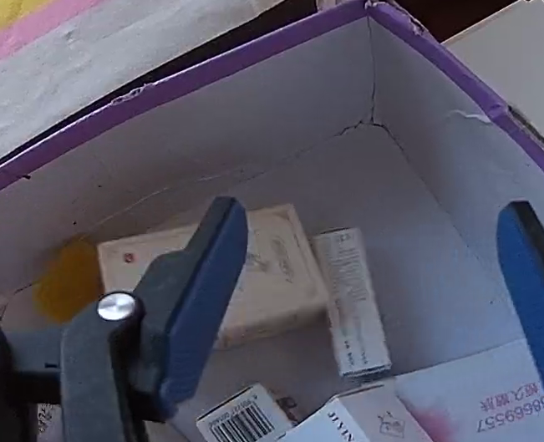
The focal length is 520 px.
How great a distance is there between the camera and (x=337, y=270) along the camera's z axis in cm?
24.2

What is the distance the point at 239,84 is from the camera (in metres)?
0.219

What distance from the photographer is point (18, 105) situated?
0.224 meters

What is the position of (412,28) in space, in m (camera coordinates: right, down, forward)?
(0.055, -0.075, 0.186)

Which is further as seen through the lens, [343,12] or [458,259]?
[458,259]

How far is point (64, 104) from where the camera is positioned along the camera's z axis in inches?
8.58

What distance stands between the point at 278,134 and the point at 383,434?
6.40 inches

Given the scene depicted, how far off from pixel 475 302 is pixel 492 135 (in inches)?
4.26

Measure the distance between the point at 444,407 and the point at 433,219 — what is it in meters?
0.109

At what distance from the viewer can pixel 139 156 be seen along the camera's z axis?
0.240m

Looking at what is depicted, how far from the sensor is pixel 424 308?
0.266 meters

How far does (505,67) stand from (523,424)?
226 mm

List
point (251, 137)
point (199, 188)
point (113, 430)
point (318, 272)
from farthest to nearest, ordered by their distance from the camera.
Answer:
1. point (199, 188)
2. point (251, 137)
3. point (318, 272)
4. point (113, 430)

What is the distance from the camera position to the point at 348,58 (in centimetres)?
23.2

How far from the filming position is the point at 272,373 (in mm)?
267

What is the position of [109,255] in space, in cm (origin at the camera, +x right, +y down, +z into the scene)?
(-7.9, 2.0, 24.2)

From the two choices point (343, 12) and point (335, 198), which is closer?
point (343, 12)

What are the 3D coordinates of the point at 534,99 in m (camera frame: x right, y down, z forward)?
(0.167, -0.073, 0.292)

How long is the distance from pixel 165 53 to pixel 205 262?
14.5 cm

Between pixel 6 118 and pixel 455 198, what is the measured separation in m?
0.228

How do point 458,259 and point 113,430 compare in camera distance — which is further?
point 458,259

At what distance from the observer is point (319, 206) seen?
0.963ft

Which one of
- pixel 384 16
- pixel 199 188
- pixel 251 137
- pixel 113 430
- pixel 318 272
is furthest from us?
pixel 199 188
